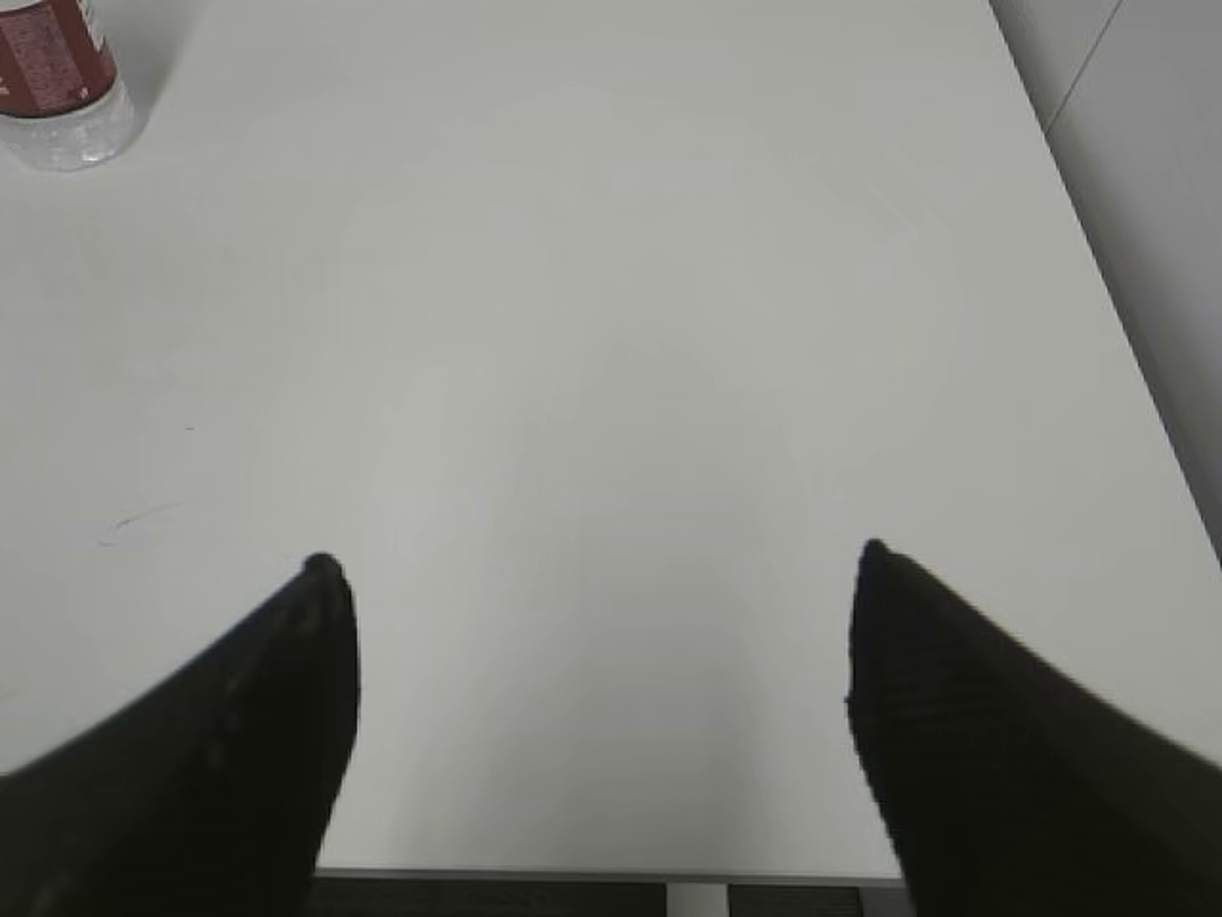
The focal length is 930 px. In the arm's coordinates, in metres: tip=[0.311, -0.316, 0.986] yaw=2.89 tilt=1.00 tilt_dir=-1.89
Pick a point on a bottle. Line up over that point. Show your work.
Bottle: pixel (65, 106)
Going straight down, the gripper lands at: (523, 865)
Gap right in the picture ≈ -0.221 m
Gap up in the picture ≈ 0.316 m
Picture right, in the arm's axes = (cos(yaw), sin(yaw)) = (cos(2.89), sin(2.89)) = (-0.969, 0.249)
Picture up, in the arm's axes = (-sin(yaw), cos(yaw)) = (-0.249, -0.969)
Move = gap right × picture right + gap up × picture up = -0.221 × (-0.969, 0.249) + 0.316 × (-0.249, -0.969) = (0.135, -0.361) m
Goal = tip + move = (0.311, -0.316) + (0.135, -0.361) = (0.446, -0.677) m
Distance to move = √(0.135² + (-0.361)²) = 0.385 m
Lined up already (within 0.02 m)? 0.385 ≥ 0.02, so no
